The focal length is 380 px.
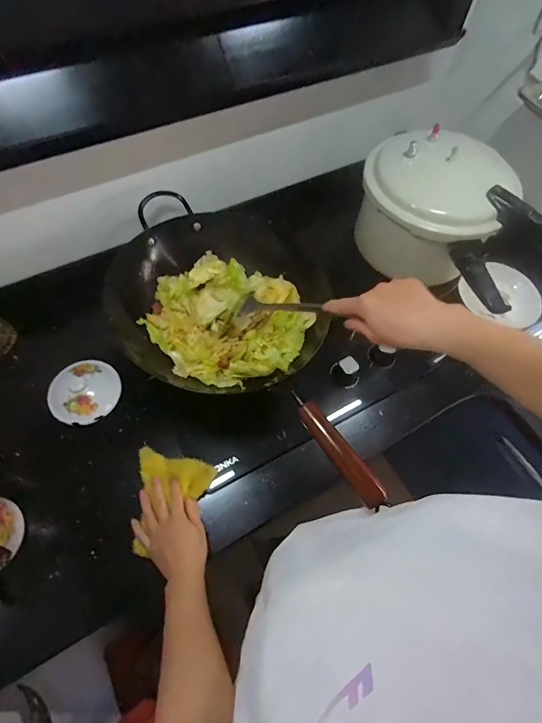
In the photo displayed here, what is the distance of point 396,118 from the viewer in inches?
33.51

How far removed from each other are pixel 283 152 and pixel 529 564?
2.879 feet

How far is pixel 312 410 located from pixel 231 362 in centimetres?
15.0

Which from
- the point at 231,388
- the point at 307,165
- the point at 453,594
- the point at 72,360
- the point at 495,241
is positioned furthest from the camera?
the point at 307,165

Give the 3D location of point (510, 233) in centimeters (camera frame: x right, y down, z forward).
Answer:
(38.2, -20.4, 61.3)

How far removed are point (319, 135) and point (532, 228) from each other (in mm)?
497

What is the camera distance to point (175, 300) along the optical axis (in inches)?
26.69

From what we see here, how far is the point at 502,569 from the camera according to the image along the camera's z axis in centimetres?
24.3

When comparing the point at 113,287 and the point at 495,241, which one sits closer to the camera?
the point at 495,241

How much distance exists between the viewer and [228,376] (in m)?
0.604

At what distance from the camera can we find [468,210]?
67.8 cm

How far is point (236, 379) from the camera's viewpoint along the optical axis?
60.1cm

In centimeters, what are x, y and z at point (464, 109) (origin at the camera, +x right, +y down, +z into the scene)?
(44.0, -57.5, 87.5)

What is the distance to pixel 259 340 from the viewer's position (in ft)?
2.057

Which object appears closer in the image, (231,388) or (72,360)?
(231,388)

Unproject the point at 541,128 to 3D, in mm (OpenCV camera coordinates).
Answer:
(553, -477, 784)

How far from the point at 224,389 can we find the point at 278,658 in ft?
1.221

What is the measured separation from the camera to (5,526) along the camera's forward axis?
1.786 ft

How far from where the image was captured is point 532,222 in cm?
58.2

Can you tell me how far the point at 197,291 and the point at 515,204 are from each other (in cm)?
52.8

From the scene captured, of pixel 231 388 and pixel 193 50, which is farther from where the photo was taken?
pixel 193 50

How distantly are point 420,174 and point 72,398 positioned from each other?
2.342 feet

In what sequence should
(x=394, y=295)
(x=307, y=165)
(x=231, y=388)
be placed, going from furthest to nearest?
(x=307, y=165), (x=231, y=388), (x=394, y=295)
